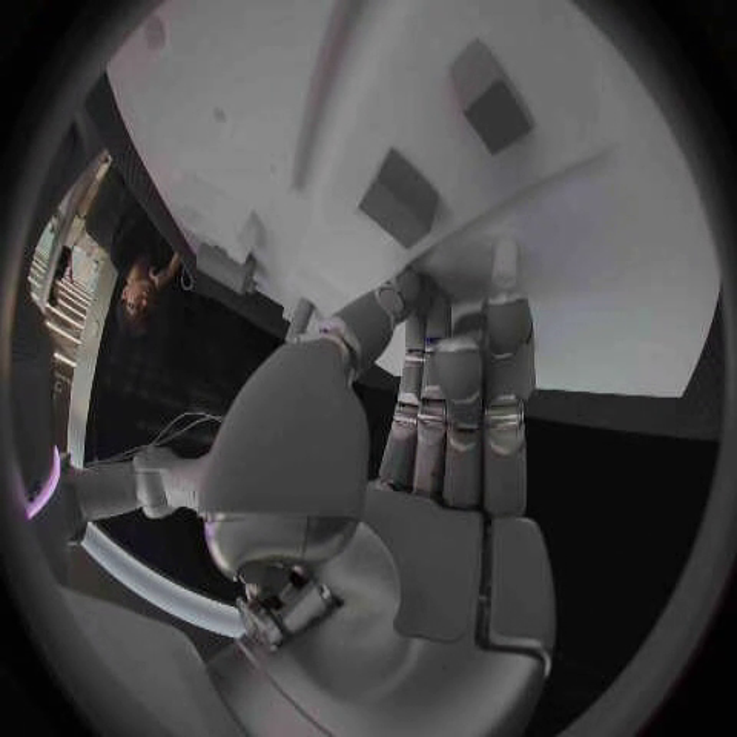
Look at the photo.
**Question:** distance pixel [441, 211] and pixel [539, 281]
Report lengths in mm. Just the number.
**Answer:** 55

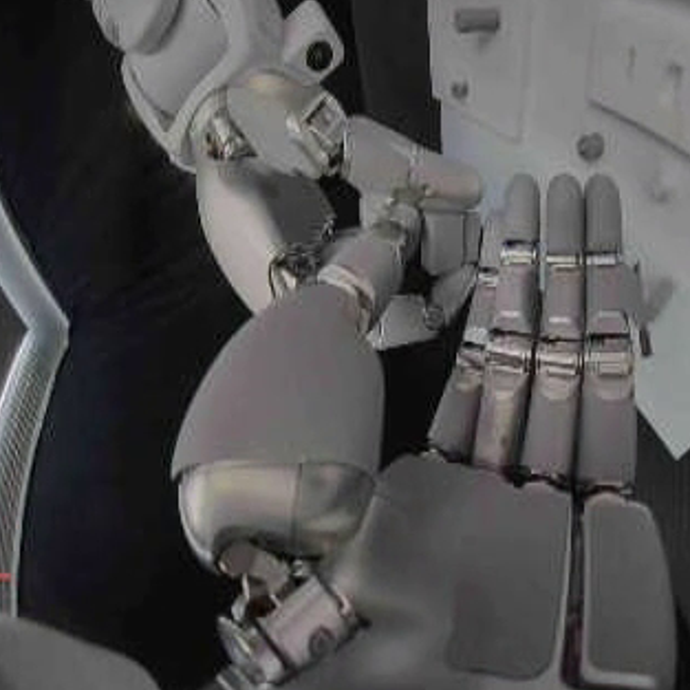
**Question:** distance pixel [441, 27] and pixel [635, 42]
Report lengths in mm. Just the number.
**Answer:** 202

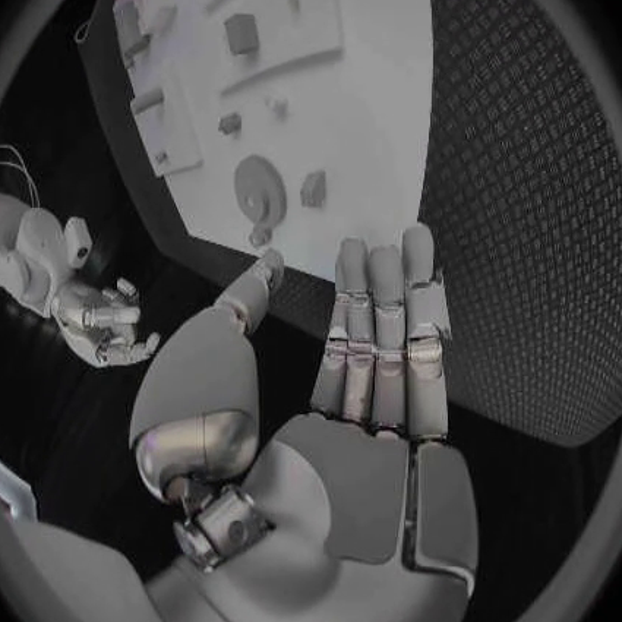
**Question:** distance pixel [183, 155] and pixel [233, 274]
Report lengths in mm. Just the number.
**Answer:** 187

